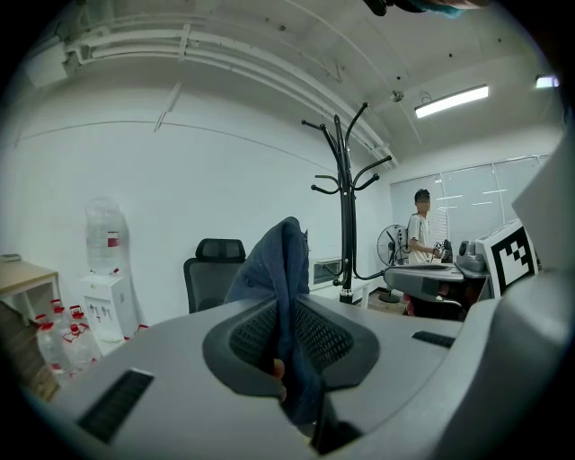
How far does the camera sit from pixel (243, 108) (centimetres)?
124.2
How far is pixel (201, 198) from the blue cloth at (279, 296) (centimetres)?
122.1
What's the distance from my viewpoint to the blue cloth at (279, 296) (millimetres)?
93
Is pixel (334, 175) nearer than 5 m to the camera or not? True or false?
True.
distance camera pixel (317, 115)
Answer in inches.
75.3
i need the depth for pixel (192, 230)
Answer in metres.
0.986
